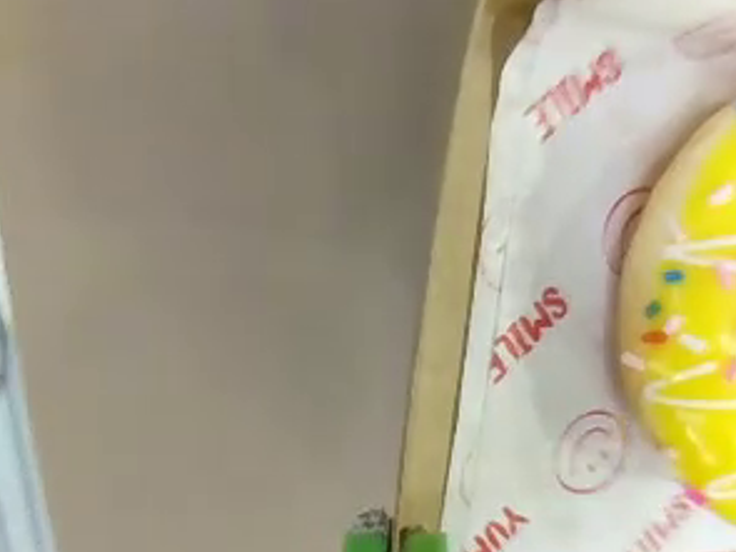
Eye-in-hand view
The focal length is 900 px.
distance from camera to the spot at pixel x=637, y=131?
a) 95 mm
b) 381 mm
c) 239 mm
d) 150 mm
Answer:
d
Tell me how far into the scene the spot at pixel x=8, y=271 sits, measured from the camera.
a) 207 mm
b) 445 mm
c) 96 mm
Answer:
b
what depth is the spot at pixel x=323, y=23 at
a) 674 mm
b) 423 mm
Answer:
b
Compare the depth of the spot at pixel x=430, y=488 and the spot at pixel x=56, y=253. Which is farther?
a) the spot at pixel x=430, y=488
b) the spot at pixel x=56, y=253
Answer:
b
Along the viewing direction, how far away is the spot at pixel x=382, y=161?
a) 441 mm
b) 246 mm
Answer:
a
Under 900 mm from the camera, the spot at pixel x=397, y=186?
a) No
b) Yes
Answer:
b
